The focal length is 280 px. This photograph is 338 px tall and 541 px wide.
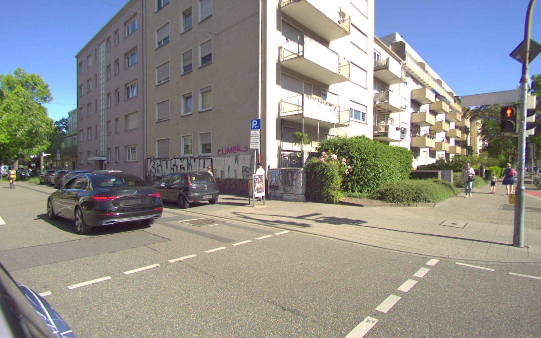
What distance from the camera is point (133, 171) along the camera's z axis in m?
24.4

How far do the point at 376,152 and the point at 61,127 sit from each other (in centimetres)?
3981

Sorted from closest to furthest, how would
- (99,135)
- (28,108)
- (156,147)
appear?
(156,147) < (99,135) < (28,108)

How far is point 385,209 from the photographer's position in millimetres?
10062

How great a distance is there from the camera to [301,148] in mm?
16187

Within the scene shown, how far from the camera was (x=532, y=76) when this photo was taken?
558 cm

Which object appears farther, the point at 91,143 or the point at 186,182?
the point at 91,143

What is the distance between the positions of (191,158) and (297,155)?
792 cm

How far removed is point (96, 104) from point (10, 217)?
2643 cm

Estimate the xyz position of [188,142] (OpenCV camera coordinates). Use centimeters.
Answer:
(-528, -168, 1899)

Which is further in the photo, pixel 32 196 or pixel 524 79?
pixel 32 196

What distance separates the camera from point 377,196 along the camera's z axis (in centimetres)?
1132

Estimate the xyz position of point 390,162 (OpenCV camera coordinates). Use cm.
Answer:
(593, -26, 1337)

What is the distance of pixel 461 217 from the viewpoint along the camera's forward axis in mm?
8637

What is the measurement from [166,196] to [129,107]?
21.6m

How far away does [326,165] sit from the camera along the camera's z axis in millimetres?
11489

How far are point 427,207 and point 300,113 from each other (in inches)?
264

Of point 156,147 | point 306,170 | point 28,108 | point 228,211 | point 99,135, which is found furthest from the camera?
point 28,108

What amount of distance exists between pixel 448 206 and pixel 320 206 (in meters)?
4.95

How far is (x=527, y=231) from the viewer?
6.92 metres

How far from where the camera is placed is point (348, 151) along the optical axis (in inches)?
486

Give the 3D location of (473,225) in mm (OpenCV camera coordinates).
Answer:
(5600, 1509, 7600)

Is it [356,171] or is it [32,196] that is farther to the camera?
[32,196]
